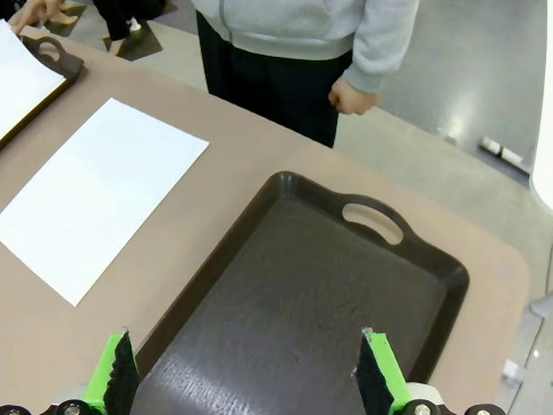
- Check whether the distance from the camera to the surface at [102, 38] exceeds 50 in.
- Yes.
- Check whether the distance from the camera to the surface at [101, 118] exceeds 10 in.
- Yes.
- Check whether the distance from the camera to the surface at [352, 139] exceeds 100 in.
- No.
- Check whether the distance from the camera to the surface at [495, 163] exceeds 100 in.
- No.
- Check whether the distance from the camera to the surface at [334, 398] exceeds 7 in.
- Yes.
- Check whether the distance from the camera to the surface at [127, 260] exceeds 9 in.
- Yes.
